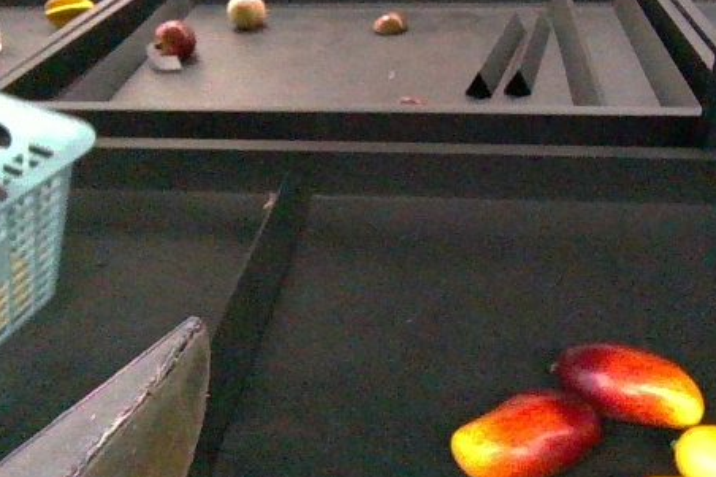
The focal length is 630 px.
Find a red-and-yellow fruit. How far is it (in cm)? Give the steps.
Position in the image: (580, 412)
Edges: (466, 475), (587, 404)
Apparent size = √((587 − 466)² + (475 − 404)²) = 140 px
Real size ≈ 11.3 cm
Distance = focal length × real size / apparent size = 630 × 11.3 / 140 = 50.9 cm
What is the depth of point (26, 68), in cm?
104.5
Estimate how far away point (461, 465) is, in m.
0.502
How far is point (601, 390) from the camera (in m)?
0.530
